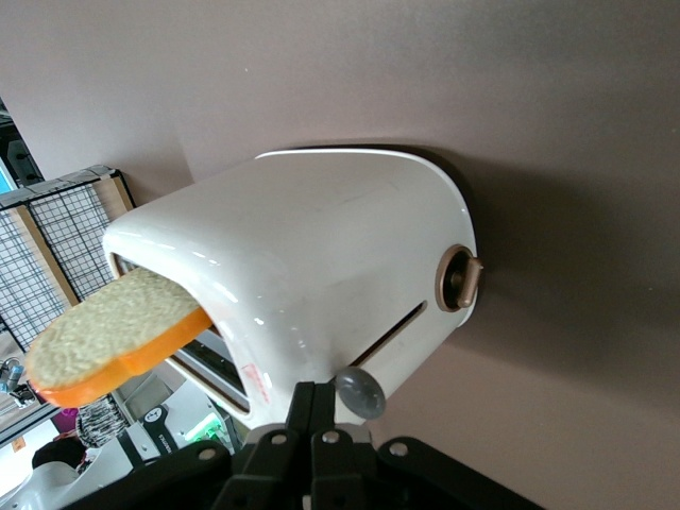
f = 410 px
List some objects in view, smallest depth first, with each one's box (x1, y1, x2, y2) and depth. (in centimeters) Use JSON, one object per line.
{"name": "white toaster", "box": [103, 149, 480, 428], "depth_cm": 18.0}
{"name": "toy bread slice", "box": [27, 268, 211, 408], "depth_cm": 22.6}

